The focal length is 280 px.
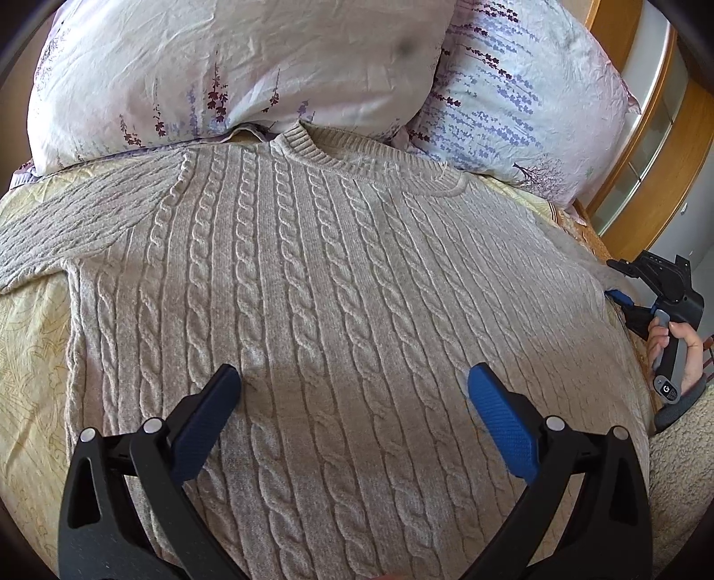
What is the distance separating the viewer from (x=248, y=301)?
0.442ft

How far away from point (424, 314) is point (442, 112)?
29.4 cm

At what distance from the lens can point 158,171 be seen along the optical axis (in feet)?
0.594

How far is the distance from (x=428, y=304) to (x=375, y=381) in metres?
0.064

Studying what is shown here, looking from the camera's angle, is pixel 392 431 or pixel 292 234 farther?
pixel 292 234

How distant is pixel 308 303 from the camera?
0.145 m

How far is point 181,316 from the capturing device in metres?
0.116

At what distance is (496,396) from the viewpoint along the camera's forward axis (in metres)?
0.085

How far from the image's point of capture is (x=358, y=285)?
0.530 feet

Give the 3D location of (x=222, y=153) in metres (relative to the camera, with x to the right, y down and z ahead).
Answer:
(-0.129, -0.133, 0.218)

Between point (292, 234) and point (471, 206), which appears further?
point (471, 206)

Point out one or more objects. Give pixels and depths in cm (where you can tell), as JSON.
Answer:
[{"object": "yellow patterned bedspread", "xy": [31, 339]}, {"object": "floral pillows", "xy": [231, 76], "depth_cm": 17.0}, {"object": "beige cable-knit sweater", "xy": [338, 286]}]

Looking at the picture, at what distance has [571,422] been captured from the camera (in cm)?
13.5

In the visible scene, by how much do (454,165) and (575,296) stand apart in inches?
9.49

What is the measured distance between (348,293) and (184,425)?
111 mm

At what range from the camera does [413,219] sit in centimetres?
22.3

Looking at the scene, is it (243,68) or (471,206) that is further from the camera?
(471,206)

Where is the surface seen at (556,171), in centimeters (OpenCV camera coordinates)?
(32.8, -19.6, 32.5)
